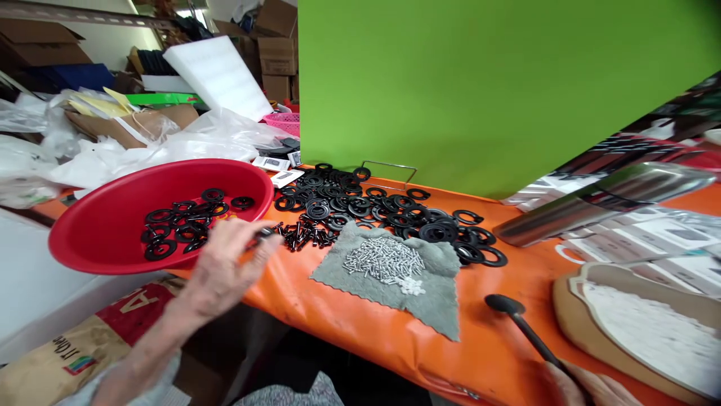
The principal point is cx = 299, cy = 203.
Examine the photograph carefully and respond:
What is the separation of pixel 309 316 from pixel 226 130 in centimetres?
63.1

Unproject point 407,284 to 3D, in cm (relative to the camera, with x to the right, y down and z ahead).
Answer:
(18.9, 18.9, 30.9)

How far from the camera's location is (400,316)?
0.913 ft

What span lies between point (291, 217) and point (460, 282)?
366mm

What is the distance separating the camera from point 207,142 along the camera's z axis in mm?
536

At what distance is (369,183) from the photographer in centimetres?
55.0

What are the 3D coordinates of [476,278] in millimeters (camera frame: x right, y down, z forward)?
(326, 184, 325)

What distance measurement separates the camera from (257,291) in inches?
12.20

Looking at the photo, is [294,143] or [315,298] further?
[294,143]

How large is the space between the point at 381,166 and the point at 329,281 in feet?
1.43

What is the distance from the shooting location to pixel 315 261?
35.1cm

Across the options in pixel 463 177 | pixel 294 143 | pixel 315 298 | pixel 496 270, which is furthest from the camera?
pixel 294 143

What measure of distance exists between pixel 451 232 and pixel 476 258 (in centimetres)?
7.2

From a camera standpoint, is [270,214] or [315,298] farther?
[270,214]

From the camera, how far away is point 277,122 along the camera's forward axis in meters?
0.75

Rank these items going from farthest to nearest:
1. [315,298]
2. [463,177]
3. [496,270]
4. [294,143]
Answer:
[294,143]
[463,177]
[496,270]
[315,298]

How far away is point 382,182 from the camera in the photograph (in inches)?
21.69

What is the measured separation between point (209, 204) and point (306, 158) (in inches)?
14.03

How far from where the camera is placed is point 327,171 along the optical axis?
0.55m

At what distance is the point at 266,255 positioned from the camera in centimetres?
17.5

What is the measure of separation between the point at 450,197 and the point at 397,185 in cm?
14.1

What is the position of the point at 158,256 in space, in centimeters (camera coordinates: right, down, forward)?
(-29.2, 14.6, 36.1)
